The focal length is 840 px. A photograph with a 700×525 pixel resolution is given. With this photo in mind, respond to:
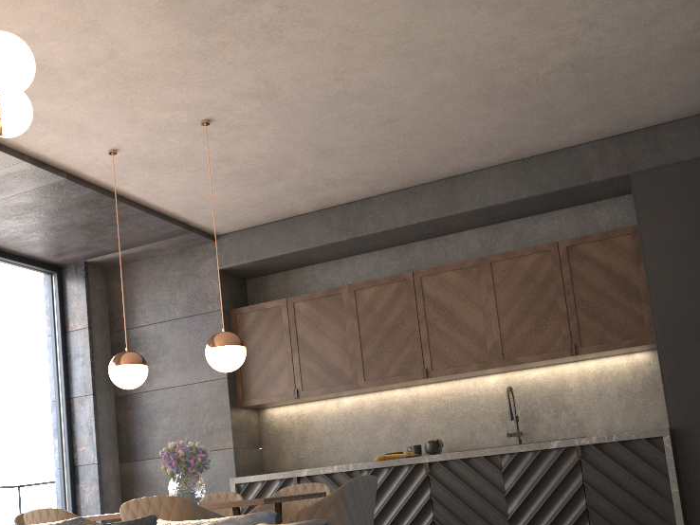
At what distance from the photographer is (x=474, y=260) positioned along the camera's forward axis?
6543mm

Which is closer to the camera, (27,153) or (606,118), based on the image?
(27,153)

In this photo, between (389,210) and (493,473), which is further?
(389,210)

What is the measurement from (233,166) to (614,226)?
2907mm

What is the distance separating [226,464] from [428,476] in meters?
1.80

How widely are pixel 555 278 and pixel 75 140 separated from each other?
3474 millimetres

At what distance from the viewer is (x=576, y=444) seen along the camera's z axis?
18.8 ft

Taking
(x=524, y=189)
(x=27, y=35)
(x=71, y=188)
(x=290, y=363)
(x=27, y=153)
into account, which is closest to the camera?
(x=27, y=35)

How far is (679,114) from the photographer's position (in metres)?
5.96

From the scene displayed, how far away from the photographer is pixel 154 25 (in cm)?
416

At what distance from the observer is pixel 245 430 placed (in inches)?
280

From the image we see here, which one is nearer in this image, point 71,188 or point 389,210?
point 71,188

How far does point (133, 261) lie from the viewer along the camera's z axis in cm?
762

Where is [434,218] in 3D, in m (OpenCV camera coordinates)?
(0.65, -0.33, 6.60)

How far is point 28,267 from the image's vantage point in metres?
7.21

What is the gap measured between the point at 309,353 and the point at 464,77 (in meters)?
2.79

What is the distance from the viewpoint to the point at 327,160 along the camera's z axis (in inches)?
237

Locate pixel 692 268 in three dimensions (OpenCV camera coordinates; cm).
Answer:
(231, 5, 577)

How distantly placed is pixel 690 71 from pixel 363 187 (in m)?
2.40

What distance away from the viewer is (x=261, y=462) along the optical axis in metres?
7.25

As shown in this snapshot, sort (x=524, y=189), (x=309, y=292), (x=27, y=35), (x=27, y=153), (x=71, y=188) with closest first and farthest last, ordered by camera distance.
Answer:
(x=27, y=35) < (x=27, y=153) < (x=71, y=188) < (x=524, y=189) < (x=309, y=292)

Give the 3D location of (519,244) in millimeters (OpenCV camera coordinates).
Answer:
(1346, -139, 6797)

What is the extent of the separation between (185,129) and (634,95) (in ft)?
9.32
